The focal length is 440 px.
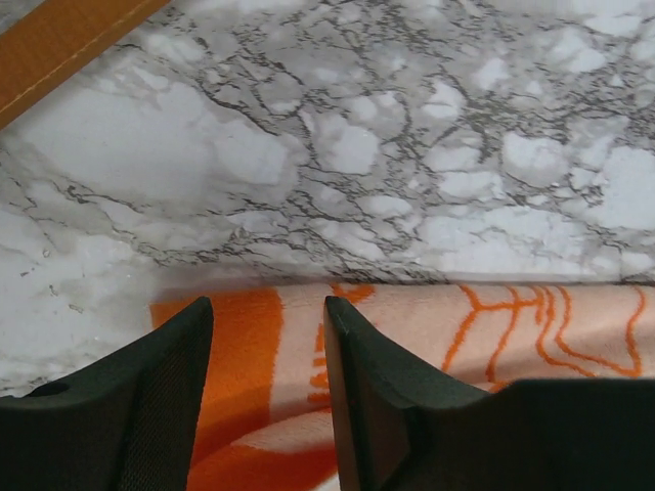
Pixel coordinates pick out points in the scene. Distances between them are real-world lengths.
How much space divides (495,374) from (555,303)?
5.0 centimetres

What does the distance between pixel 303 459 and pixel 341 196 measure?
0.405ft

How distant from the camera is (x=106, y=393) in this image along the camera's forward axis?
68 millimetres

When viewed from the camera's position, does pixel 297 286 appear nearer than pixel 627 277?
Yes

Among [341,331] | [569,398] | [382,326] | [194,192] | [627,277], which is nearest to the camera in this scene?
[569,398]

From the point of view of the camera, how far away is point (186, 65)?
169 mm

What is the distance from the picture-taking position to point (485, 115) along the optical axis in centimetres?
20.7

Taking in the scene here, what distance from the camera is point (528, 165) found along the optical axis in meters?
0.221

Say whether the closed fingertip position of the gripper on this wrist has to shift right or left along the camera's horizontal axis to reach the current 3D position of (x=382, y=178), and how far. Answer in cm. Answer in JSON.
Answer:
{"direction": "right", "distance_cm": 4.5}

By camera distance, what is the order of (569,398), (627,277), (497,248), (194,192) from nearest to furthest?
(569,398) < (194,192) < (497,248) < (627,277)

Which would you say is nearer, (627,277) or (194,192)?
(194,192)

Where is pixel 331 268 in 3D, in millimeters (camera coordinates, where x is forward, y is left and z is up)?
(215, -1, -11)

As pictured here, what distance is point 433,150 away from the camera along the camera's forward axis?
0.679 feet

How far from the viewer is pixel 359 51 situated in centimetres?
18.4

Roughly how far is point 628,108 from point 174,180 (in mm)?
215

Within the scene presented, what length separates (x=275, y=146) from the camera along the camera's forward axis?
0.620ft

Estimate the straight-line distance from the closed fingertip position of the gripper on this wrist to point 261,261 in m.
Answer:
0.060

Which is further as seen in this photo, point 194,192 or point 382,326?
point 382,326

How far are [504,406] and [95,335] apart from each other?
0.205 metres

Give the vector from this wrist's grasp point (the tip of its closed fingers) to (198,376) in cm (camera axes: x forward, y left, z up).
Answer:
(-3.3, 1.4, -1.5)

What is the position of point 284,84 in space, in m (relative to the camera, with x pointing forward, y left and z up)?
(0.181, 0.018, 0.066)

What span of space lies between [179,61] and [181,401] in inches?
5.14

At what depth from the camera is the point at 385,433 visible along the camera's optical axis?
6.4 cm

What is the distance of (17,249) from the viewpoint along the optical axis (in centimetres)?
17.6

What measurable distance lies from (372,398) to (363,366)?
0.015m

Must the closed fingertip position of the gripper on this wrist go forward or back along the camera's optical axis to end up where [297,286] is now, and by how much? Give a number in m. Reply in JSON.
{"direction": "forward", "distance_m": 0.055}

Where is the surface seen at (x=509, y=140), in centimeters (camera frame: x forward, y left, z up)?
(21.4, -8.4, 4.9)
